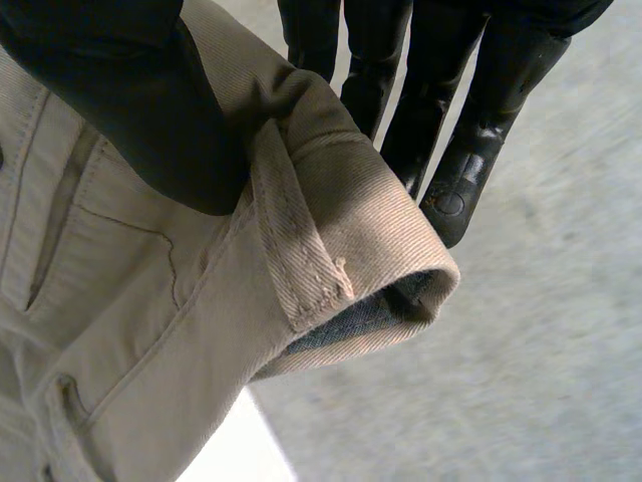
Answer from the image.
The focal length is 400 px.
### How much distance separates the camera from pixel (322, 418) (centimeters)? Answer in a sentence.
The distance between the lens and pixel (322, 418) is 69.2 cm.

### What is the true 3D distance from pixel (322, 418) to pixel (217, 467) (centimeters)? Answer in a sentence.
Going straight from pixel (322, 418) to pixel (217, 467) covers 19.5 cm.

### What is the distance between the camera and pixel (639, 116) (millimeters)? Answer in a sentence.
Seen from the camera, pixel (639, 116) lies at a depth of 562 mm.

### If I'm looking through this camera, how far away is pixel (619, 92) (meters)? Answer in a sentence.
The distance between the lens and pixel (619, 92) is 0.569 m.

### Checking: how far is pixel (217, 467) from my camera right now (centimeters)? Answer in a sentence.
The camera is separated from pixel (217, 467) by 57.9 cm.

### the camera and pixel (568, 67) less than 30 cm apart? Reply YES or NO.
NO

